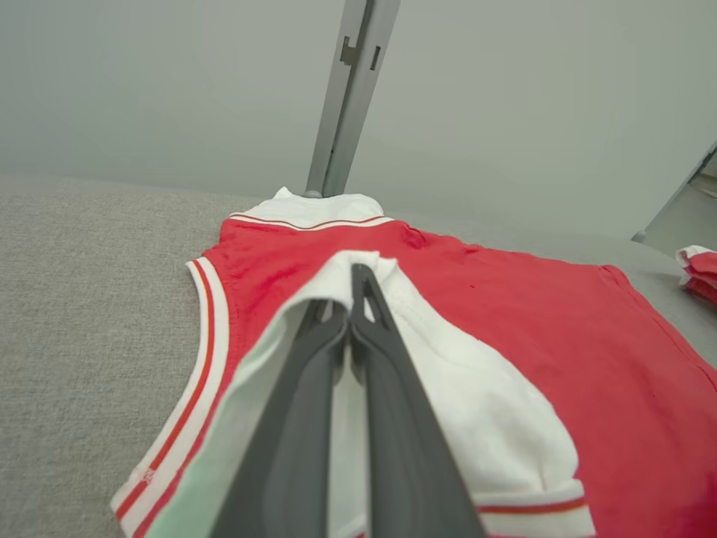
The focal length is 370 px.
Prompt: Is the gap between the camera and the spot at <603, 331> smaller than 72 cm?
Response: Yes.

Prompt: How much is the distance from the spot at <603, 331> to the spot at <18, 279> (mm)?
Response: About 418 mm, straight-line.

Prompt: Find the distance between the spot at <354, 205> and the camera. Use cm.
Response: Depth: 36.3 cm.

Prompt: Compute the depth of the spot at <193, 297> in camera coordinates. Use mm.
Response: The depth is 220 mm.

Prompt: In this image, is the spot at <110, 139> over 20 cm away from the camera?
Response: Yes.

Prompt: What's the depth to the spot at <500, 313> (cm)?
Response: Approximately 29.4 cm.

